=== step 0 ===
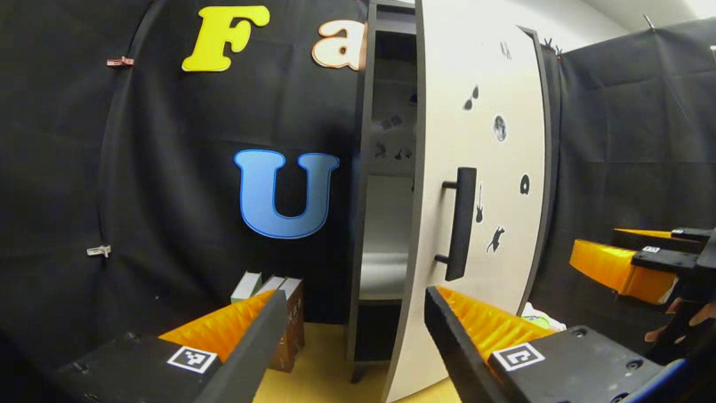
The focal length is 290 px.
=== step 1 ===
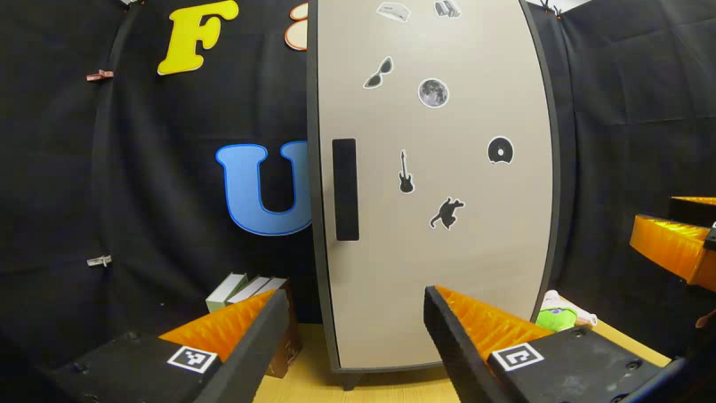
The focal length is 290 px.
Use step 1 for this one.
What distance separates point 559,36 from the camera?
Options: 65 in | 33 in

33 in

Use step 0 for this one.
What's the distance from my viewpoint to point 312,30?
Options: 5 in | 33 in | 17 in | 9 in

33 in

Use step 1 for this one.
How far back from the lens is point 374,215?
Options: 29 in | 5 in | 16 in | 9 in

16 in

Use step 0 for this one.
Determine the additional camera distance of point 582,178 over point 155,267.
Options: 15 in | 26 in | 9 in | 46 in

9 in

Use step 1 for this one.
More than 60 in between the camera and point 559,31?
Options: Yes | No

No

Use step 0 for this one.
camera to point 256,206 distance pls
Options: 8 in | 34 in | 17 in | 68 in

34 in

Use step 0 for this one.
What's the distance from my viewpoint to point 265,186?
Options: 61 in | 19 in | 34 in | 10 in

34 in

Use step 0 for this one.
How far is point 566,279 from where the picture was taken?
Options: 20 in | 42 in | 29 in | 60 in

42 in

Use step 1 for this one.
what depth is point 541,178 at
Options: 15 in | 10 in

15 in

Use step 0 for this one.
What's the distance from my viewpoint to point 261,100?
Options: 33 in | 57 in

33 in

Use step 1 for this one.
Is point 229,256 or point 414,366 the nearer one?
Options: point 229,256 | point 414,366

point 414,366

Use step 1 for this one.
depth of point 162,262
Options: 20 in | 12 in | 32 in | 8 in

32 in

